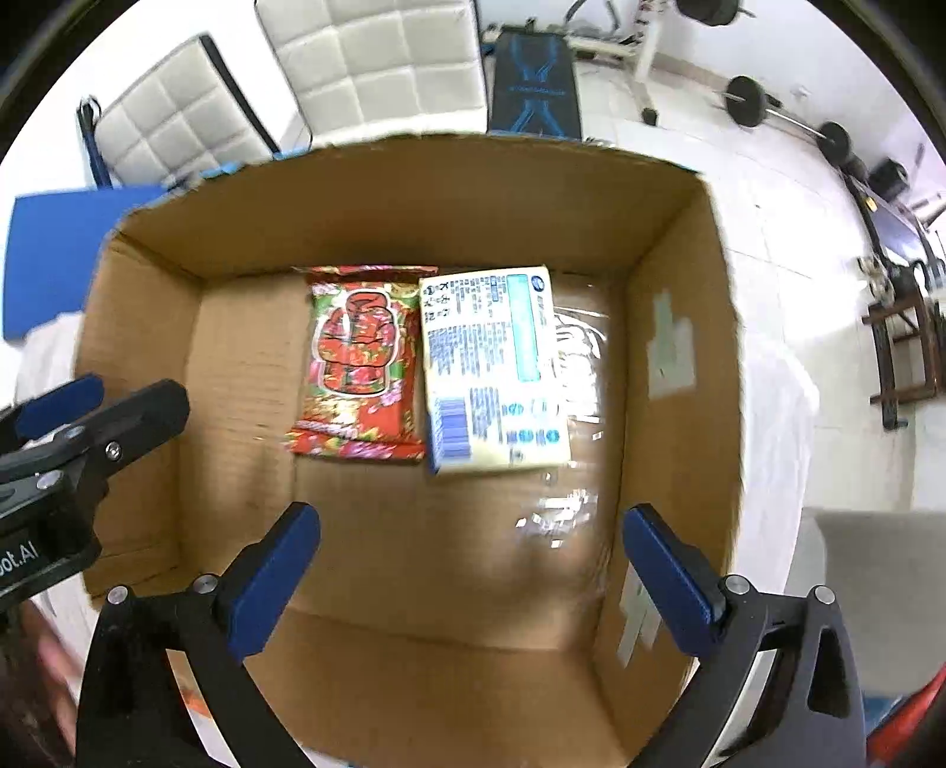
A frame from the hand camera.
less depth (the tissue pack vs the snack bag) = the tissue pack
grip width for the tissue pack = 54 mm
true length of the tissue pack = 82 mm
